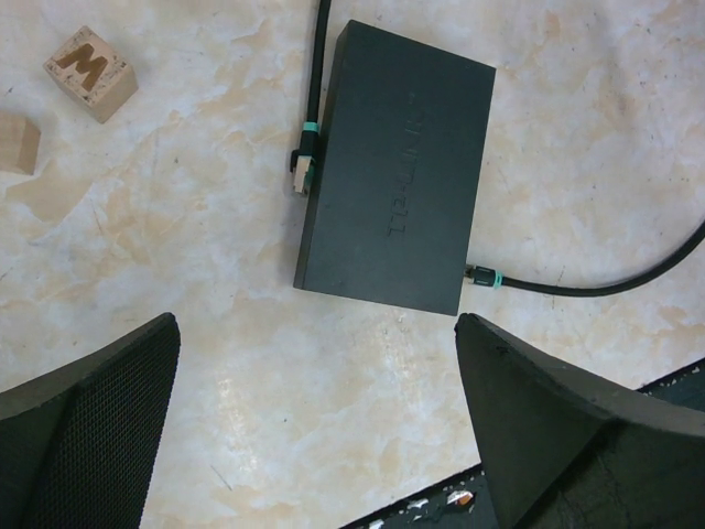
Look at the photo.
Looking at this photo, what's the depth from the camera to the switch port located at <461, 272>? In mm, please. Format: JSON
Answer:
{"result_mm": 297}
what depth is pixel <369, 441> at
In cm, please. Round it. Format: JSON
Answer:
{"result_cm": 30}
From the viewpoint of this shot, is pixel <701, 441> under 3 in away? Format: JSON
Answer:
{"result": true}
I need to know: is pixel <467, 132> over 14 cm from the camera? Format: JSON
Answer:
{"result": true}
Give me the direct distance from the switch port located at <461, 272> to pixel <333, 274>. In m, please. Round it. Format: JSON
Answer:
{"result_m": 0.08}
